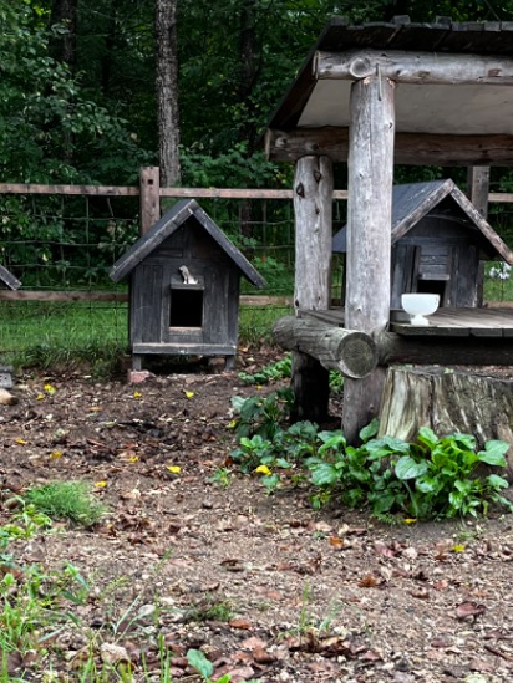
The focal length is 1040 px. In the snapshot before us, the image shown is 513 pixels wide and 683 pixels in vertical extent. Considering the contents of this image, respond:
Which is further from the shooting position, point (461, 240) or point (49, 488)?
point (461, 240)

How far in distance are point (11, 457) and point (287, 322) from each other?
222 centimetres

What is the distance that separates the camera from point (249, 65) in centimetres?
1771

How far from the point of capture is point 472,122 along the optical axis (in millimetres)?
7831

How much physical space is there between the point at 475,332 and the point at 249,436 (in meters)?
1.79

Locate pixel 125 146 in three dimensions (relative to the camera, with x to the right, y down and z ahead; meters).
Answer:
(-2.22, -3.29, 17.74)

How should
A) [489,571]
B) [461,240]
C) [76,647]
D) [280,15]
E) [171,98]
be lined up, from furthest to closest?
1. [280,15]
2. [171,98]
3. [461,240]
4. [489,571]
5. [76,647]

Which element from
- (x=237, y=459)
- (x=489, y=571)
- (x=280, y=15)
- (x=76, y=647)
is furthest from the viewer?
(x=280, y=15)

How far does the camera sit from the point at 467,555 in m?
4.82

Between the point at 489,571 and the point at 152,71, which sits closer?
the point at 489,571

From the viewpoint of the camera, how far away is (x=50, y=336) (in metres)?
10.9

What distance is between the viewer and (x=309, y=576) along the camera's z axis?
14.7ft

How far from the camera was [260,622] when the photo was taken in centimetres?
381

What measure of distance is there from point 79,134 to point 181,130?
1904 millimetres

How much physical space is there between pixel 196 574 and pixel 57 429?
355 cm

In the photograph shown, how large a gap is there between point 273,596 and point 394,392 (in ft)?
6.26

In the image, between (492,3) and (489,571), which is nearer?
(489,571)

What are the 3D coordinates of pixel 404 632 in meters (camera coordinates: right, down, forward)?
(0.55, 1.08, 3.83)

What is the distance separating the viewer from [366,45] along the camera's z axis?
597cm

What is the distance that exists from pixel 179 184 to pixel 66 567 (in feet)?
38.9

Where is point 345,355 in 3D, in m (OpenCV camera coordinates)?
(0.51, 0.08, 6.04)

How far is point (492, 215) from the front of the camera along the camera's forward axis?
1782 cm

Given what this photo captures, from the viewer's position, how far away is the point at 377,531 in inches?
204
